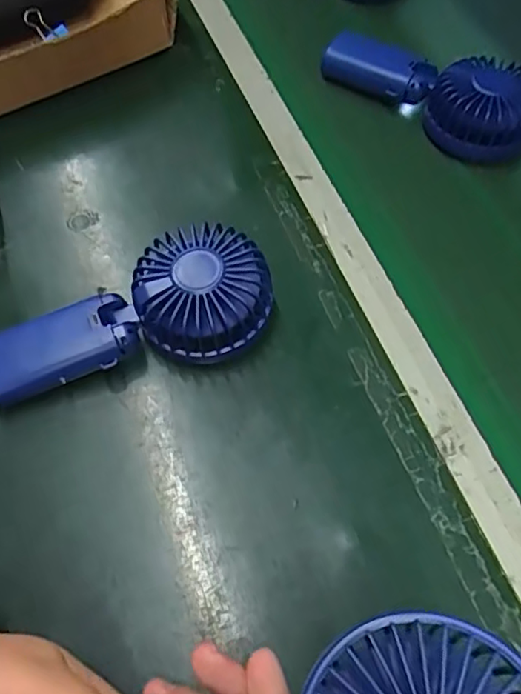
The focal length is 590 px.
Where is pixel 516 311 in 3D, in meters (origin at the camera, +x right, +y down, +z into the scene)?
(0.206, -0.029, 0.487)

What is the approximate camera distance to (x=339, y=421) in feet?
1.181

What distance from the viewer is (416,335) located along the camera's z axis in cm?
40.0

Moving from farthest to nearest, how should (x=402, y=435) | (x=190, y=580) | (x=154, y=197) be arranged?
(x=154, y=197) > (x=402, y=435) > (x=190, y=580)

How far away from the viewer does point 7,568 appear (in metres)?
0.315

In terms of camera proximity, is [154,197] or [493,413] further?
[493,413]

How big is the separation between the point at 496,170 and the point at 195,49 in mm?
277

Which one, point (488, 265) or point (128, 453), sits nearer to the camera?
point (128, 453)

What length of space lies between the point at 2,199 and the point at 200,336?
20.9 centimetres

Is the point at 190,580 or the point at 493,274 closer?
the point at 190,580

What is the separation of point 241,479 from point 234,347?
79 mm

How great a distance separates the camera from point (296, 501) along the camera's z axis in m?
0.337

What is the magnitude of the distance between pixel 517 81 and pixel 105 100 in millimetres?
333

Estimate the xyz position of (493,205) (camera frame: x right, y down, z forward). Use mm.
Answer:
(189, -116, 491)

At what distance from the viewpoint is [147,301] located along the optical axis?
34.9 cm

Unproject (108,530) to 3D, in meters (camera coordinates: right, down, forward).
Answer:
(-0.085, 0.103, 0.327)

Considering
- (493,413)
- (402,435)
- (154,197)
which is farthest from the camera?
(493,413)

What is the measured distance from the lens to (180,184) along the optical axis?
44.4cm

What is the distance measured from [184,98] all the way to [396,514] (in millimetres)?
370

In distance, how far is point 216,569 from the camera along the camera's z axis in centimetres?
31.9

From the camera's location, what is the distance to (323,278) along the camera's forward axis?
0.406m

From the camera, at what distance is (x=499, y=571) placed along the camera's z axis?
0.325 metres

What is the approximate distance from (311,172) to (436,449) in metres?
0.233
